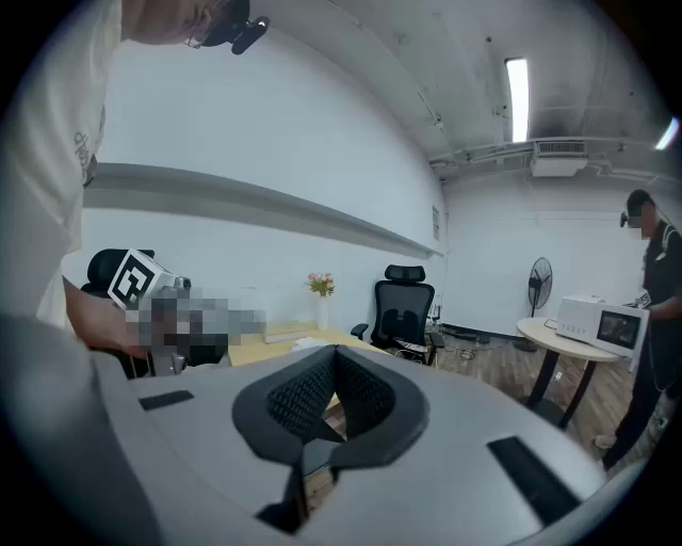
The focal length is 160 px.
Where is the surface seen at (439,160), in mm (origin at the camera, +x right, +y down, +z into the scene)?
(1773, -1940, 2289)

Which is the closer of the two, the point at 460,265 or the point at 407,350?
the point at 407,350

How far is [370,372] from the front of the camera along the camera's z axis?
75 mm

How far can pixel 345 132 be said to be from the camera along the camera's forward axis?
1.020 metres

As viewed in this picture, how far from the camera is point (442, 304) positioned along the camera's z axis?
299.4cm

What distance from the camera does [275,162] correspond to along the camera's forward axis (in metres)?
0.702

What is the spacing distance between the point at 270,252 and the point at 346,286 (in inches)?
26.18

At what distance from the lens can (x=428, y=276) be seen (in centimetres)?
258.7

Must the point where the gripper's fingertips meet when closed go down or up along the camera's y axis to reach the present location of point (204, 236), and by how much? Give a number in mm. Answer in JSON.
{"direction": "up", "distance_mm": 212}

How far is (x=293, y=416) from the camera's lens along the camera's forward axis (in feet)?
0.197

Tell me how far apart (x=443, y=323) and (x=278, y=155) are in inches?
147.47

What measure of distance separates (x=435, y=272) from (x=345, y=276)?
2.277 m

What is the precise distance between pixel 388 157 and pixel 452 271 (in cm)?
258.9

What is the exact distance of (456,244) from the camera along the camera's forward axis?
111.00 inches

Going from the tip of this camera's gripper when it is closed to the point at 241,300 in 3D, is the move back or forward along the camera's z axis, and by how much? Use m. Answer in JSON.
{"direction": "forward", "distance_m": 0.664}

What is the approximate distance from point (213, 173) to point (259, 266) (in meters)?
0.512

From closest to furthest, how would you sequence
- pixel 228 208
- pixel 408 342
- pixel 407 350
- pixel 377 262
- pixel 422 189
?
1. pixel 228 208
2. pixel 407 350
3. pixel 408 342
4. pixel 377 262
5. pixel 422 189

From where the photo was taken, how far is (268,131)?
25.67 inches

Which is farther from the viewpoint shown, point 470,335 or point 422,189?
point 470,335

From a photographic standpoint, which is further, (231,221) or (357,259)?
(357,259)

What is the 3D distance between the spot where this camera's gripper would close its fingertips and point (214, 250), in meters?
0.850

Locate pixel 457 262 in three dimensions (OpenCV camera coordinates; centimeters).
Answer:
(233.9, -12.3, 279.8)

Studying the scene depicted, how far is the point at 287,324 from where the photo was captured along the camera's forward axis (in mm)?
863

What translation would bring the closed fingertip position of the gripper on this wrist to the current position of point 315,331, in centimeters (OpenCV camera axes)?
(-13.7, 31.5, 80.8)

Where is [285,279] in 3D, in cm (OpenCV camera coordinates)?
(-33.4, 6.6, 94.3)

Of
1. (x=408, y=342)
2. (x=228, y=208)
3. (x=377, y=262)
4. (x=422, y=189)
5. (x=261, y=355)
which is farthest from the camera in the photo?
(x=422, y=189)

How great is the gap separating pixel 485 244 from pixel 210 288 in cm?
379.0
